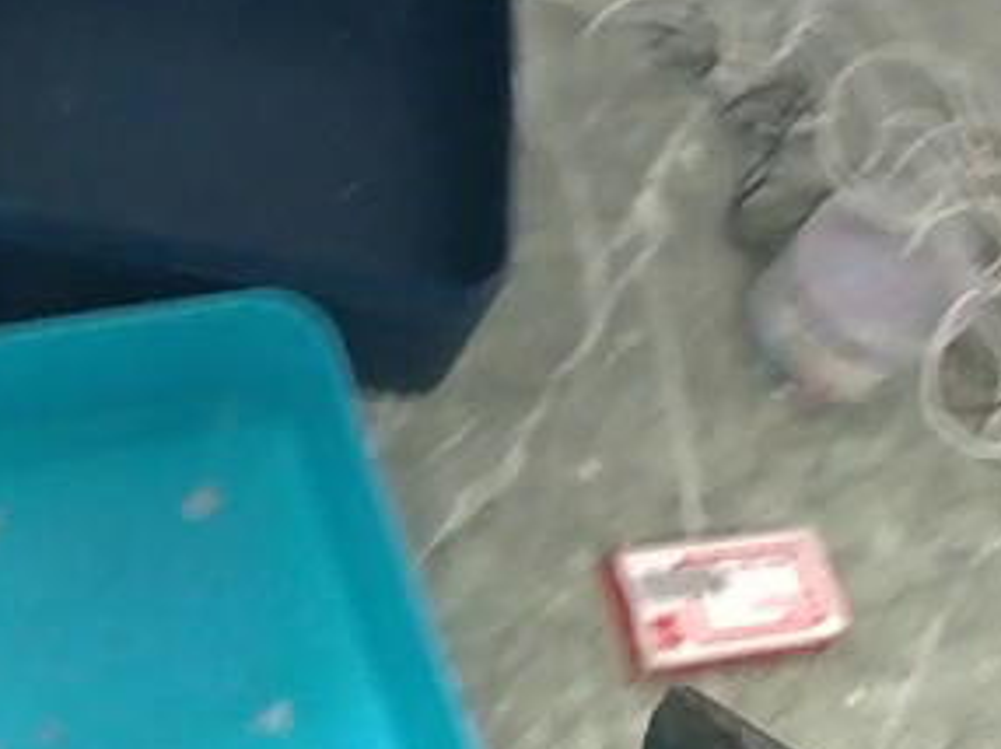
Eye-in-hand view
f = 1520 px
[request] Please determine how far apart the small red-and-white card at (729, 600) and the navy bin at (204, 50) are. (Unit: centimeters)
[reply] 25.2
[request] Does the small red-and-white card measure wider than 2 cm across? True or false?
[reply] True.
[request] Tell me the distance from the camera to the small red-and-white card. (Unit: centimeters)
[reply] 45.4
